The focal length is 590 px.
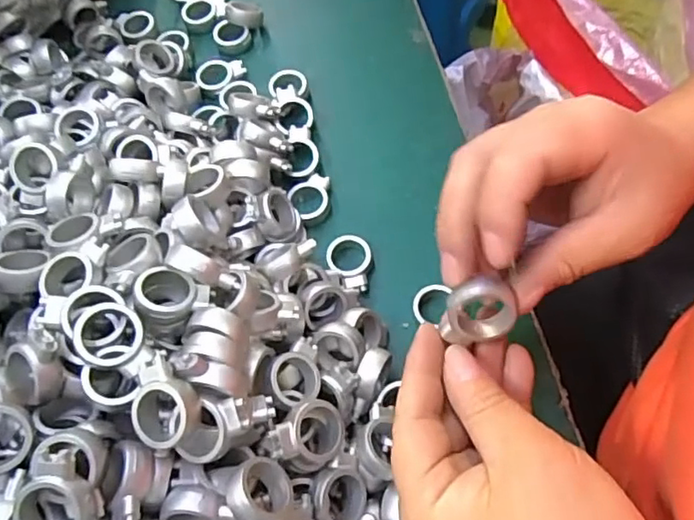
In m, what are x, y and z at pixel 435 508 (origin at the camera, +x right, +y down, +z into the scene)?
(0.029, 0.082, 0.194)

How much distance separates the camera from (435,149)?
373 mm

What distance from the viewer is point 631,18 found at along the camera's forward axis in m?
0.814

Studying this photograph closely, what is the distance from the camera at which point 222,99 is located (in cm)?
39.4

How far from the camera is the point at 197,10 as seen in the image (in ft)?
1.432

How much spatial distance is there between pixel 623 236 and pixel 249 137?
21.7 centimetres

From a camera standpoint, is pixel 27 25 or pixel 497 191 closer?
pixel 497 191

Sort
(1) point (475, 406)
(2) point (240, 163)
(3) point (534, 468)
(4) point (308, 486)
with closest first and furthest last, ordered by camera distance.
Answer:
(3) point (534, 468), (1) point (475, 406), (4) point (308, 486), (2) point (240, 163)

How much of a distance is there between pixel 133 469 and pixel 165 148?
0.176 meters

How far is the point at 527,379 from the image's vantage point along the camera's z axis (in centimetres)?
24.2

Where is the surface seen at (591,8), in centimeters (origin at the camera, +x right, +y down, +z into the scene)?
(23.6, -24.2, 56.7)

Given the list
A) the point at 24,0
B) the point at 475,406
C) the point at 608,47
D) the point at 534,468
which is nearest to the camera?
the point at 534,468

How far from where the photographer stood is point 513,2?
65.5 cm

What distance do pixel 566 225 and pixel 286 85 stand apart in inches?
8.92

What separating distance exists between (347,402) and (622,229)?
5.69 inches

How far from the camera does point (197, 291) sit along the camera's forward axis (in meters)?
0.259

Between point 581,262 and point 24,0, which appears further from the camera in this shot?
point 24,0

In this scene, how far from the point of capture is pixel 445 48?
115.6cm

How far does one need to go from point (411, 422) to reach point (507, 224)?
0.079m

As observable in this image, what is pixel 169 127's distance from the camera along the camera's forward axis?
0.359 m

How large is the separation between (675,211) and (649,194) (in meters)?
0.019

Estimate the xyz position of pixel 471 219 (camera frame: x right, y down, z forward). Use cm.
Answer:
(4.7, -1.5, 22.0)

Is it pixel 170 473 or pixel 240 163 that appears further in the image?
pixel 240 163
